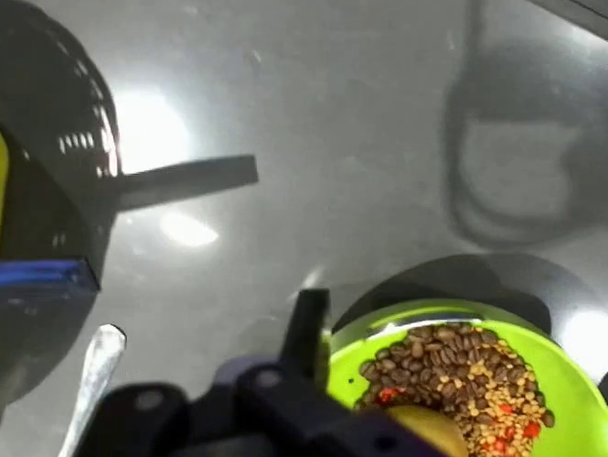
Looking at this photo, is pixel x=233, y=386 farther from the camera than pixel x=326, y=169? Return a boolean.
false
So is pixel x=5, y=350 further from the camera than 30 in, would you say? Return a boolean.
false
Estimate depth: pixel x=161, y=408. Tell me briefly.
Somewhere near 4.2 in.
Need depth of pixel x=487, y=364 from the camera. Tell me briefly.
Its depth is about 15.5 in.
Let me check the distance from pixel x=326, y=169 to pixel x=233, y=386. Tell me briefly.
That's roughly 11.5 in.
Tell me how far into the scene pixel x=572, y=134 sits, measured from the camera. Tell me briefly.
Its depth is about 15.3 in.
